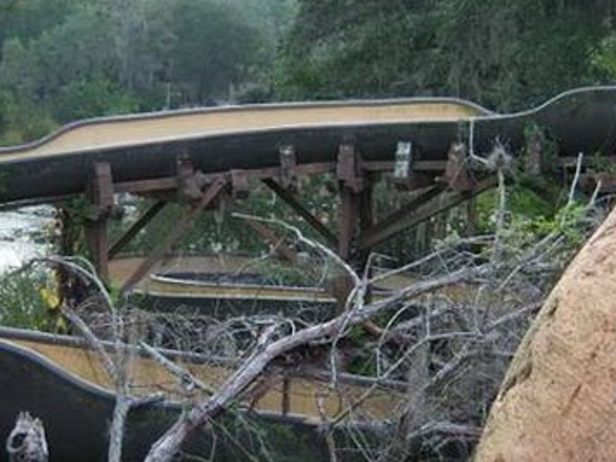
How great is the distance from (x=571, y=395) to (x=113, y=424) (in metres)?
3.63

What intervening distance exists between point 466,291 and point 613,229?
3.63m

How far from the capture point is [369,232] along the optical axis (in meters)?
15.2

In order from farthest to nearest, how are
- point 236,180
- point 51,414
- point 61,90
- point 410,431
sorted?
point 61,90
point 236,180
point 51,414
point 410,431

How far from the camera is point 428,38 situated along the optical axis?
90.7 feet

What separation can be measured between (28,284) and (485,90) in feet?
41.2

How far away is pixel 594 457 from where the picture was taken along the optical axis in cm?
260

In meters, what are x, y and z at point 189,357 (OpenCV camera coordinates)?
(-0.56, 0.60, 6.74)

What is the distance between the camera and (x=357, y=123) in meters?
14.5

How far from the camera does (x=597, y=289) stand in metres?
2.79

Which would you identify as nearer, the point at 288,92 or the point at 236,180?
the point at 236,180

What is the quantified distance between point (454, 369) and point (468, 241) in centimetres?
87

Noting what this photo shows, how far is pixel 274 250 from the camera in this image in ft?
25.1

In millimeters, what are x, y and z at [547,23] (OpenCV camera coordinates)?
(4263, -3694, 25486)

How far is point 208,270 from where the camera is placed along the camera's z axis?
20.9 metres

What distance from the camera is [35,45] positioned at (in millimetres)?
46624

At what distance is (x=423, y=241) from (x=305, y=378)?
14610mm

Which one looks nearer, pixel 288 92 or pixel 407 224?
pixel 407 224

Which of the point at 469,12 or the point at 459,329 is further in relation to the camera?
the point at 469,12

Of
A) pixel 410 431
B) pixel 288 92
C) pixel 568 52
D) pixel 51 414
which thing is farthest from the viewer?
pixel 288 92

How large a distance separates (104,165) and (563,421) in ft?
35.1

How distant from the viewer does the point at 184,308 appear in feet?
44.5

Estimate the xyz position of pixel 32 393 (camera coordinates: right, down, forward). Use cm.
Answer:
(-138, 81, 706)
